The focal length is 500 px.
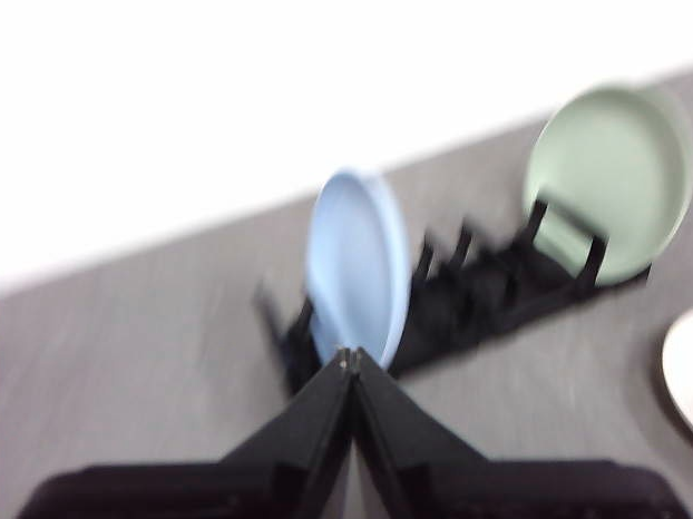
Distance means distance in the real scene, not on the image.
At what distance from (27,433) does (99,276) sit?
0.820 ft

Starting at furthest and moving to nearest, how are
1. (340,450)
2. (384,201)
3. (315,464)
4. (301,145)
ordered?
(301,145), (384,201), (340,450), (315,464)

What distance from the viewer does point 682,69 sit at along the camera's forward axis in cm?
94.7

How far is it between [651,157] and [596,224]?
0.086m

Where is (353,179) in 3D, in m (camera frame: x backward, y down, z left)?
(-0.445, -0.070, -0.006)

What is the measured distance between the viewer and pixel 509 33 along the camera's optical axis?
0.789 metres

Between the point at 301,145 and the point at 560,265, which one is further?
the point at 301,145

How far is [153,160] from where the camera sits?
2.279 ft

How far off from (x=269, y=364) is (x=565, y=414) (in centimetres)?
28.6

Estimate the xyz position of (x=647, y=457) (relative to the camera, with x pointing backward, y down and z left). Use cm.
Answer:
(-39.3, 15.5, -23.5)

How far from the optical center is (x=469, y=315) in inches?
19.24

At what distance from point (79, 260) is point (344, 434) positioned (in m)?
0.727

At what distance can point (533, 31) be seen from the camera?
2.629ft

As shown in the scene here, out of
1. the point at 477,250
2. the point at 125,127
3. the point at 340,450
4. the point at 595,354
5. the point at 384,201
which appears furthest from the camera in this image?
the point at 125,127

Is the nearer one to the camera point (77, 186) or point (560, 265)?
point (560, 265)

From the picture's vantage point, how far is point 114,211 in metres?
0.710

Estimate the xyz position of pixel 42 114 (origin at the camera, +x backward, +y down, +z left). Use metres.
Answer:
(-0.623, -0.177, 0.369)

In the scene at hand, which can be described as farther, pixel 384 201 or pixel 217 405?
pixel 217 405

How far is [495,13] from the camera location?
0.761m

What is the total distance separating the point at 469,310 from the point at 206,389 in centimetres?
27.4

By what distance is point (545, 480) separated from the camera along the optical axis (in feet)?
0.177

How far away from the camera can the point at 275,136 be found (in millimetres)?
739
